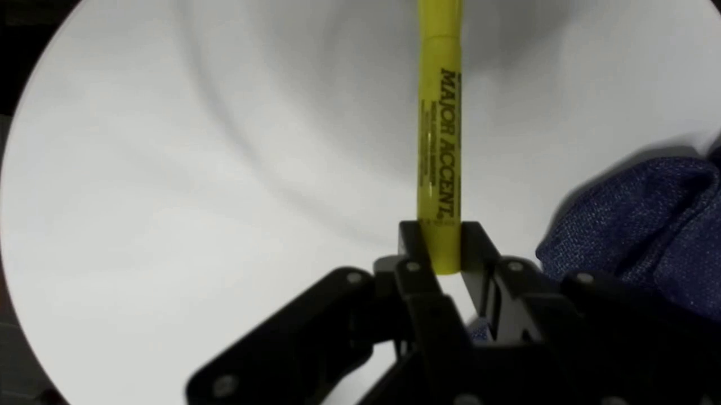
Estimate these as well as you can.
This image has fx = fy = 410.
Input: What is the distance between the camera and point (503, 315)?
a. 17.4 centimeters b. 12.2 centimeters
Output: b. 12.2 centimeters
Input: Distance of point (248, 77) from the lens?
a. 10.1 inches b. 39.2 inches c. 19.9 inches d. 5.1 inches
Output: a. 10.1 inches
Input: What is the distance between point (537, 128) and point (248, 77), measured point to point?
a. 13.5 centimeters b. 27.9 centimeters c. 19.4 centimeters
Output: c. 19.4 centimeters
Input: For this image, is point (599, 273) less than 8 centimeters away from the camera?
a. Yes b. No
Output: b. No
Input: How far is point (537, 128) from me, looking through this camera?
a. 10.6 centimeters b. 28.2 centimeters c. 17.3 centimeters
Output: b. 28.2 centimeters
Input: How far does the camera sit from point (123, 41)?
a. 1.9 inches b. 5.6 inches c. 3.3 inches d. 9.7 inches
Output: d. 9.7 inches
